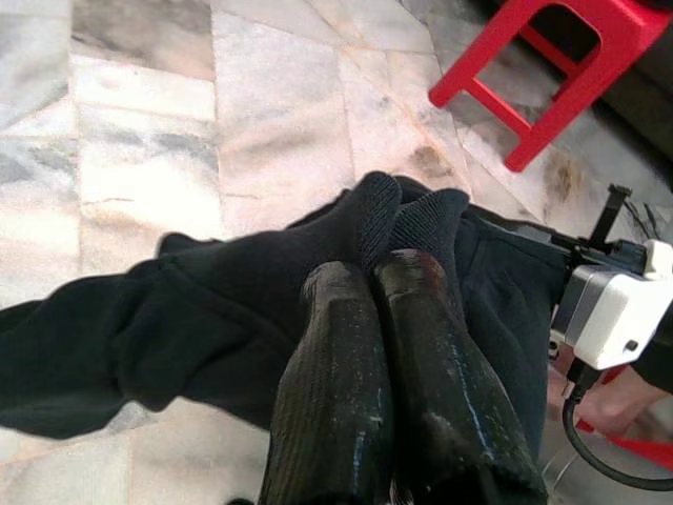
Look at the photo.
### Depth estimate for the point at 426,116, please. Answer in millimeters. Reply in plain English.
The point at 426,116 lies at roughly 1104 mm from the camera.

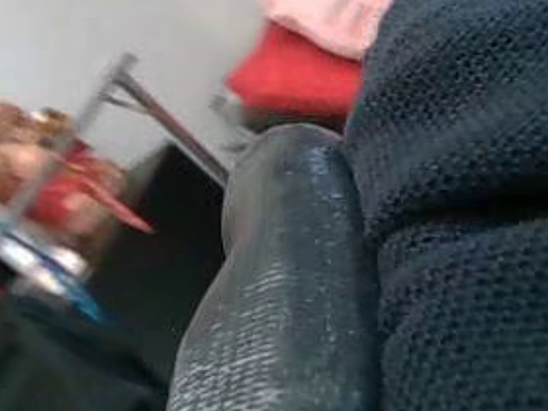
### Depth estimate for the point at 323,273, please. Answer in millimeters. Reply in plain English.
The point at 323,273 lies at roughly 63 mm from the camera.

